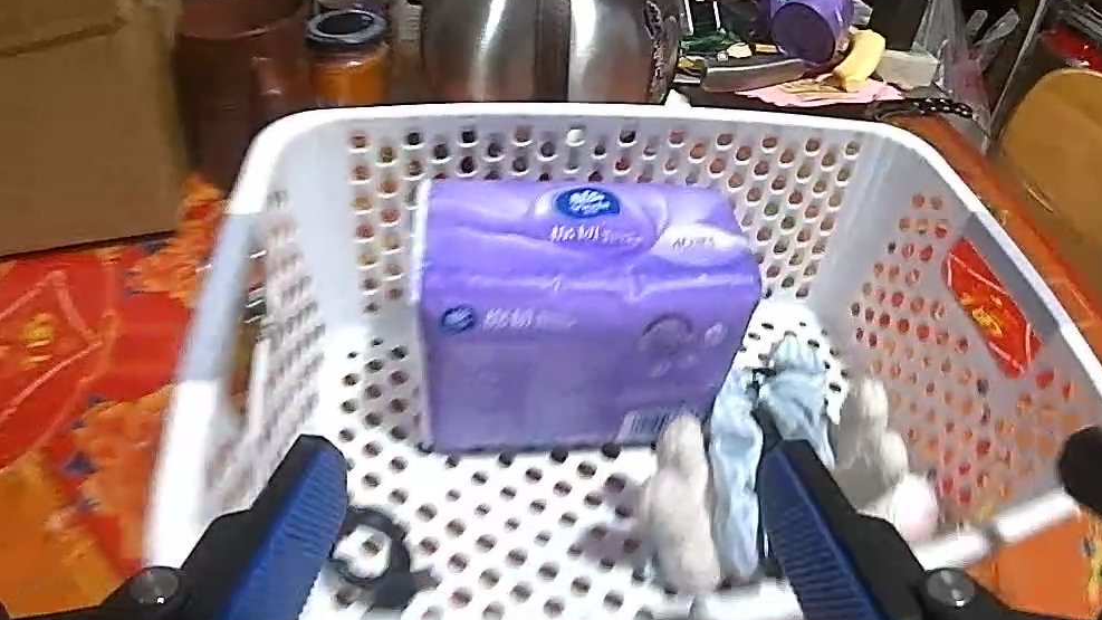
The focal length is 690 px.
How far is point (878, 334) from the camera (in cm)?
32.3
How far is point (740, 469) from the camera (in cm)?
23.7
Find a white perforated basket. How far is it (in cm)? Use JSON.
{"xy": [527, 137], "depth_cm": 28.7}
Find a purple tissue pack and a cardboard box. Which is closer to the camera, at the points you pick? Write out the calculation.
Purple tissue pack: at (583, 316), depth ≈ 22.7 cm
Cardboard box: at (13, 93), depth ≈ 27.3 cm
Depths: 22.7 < 27.3
Closer: purple tissue pack
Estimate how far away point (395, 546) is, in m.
0.24
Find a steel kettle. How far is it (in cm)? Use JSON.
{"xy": [561, 3], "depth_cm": 35.6}
